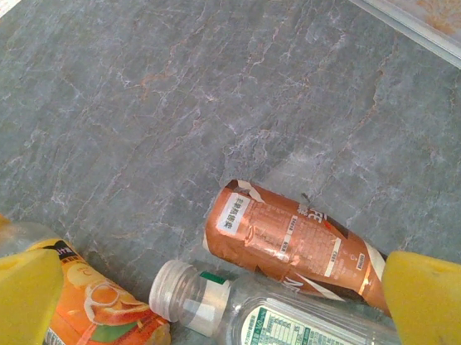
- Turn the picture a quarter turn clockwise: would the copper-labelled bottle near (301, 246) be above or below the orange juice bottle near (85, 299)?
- Below.
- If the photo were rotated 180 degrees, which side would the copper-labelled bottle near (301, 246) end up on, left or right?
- Left.
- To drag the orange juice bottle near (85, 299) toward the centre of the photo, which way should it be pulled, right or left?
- Right.
